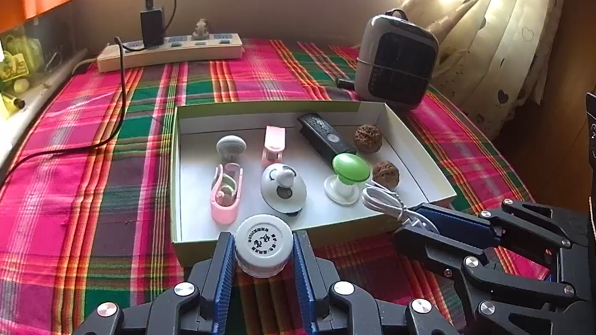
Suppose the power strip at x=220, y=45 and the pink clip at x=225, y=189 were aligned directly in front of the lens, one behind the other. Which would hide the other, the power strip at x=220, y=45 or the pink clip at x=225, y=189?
the pink clip

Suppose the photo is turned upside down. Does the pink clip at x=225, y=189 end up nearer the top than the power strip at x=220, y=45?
yes

